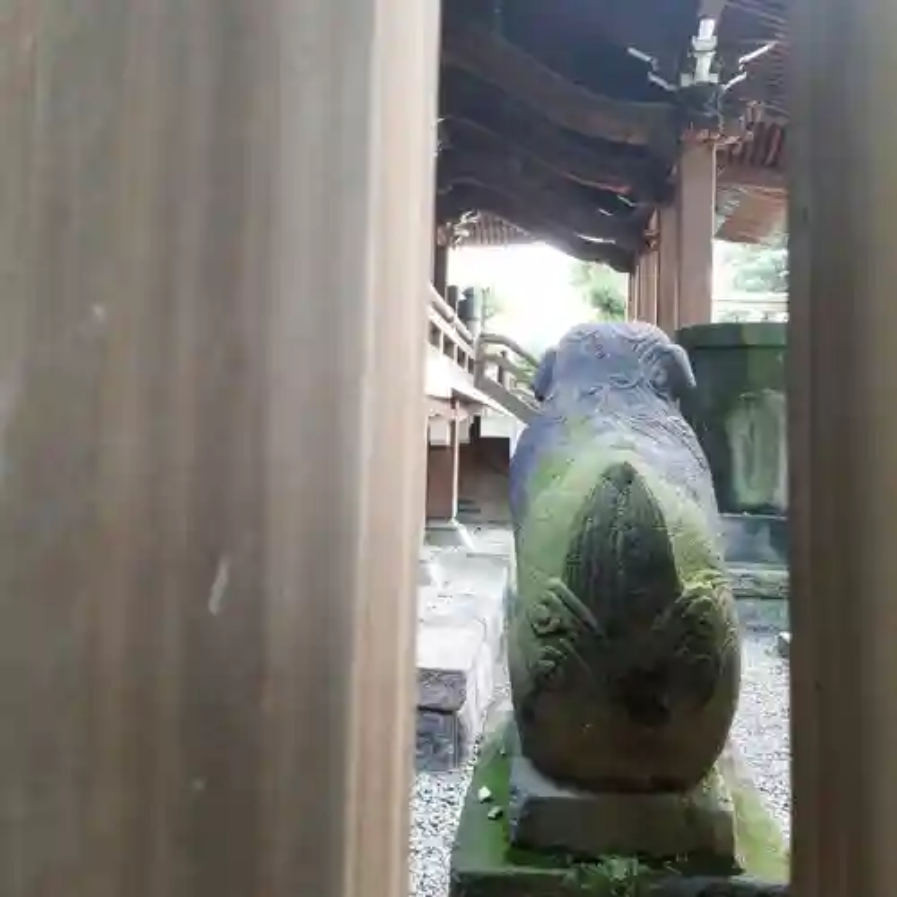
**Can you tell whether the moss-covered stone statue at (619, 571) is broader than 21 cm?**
Yes.

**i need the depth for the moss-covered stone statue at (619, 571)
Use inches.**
100 in.

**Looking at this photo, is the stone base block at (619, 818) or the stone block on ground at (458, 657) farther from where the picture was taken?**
The stone block on ground.

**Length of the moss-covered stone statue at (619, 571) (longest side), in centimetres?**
82 cm.

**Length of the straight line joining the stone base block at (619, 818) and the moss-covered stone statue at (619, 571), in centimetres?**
48 cm.

